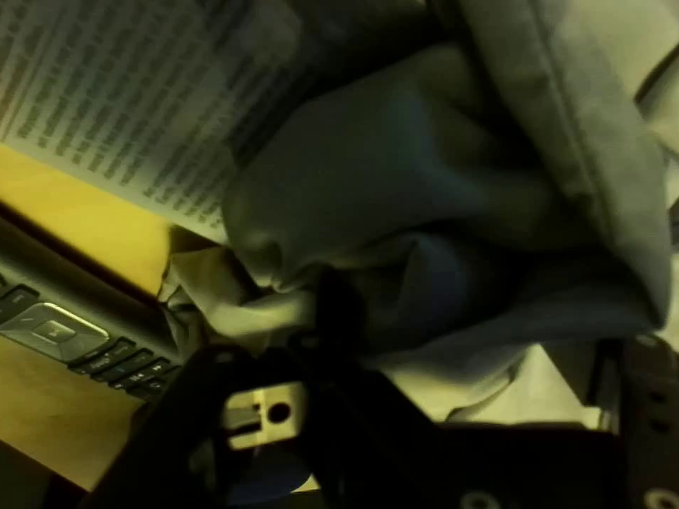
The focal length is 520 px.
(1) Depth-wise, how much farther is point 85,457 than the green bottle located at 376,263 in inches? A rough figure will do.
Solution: There isn't a green bottle in this view.
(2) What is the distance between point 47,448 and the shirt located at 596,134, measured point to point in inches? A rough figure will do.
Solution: ~16 in
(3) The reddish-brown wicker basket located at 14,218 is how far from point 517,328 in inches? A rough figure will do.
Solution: I can't tell, because I don't see any reddish-brown wicker basket.
